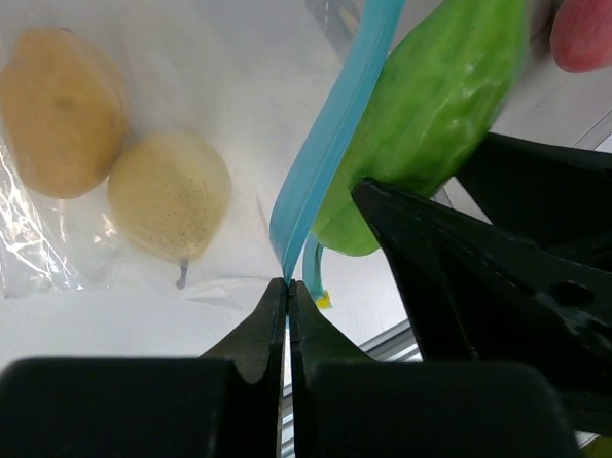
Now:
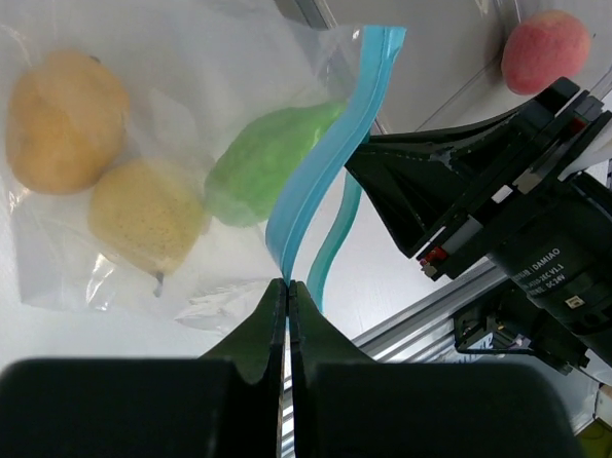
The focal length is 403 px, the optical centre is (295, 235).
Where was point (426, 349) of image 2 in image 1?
hidden
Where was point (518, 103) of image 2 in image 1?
[567, 81]
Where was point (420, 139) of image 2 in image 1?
moved
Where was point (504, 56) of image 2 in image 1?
[554, 27]
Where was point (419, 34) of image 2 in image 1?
hidden
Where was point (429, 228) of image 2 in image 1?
moved
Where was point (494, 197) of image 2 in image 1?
moved
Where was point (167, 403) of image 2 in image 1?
on the gripper
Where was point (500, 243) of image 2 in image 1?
moved
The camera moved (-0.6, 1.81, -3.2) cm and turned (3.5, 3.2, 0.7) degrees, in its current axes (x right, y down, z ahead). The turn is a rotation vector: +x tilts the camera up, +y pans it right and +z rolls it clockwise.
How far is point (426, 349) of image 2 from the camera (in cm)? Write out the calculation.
In image 1: hidden, so can't triangulate
Estimated depth ≈ 56.1 cm
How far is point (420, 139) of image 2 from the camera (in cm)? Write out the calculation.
In image 1: it moved, so can't triangulate
Estimated depth ≈ 22.3 cm
